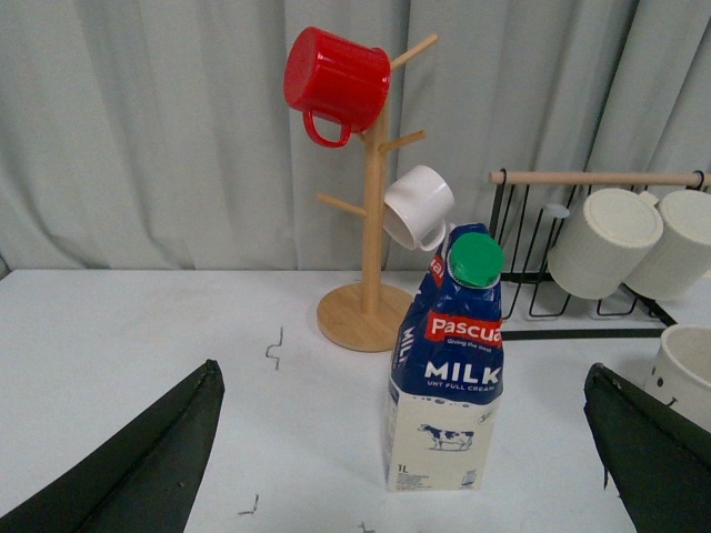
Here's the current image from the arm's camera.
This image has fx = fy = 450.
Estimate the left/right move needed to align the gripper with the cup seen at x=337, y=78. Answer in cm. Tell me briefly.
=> 2.3 cm to the left or so.
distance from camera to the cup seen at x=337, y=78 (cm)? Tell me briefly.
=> Its depth is about 34.9 cm.
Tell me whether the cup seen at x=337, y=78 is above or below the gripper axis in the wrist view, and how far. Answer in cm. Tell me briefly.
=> About 2.9 cm up.
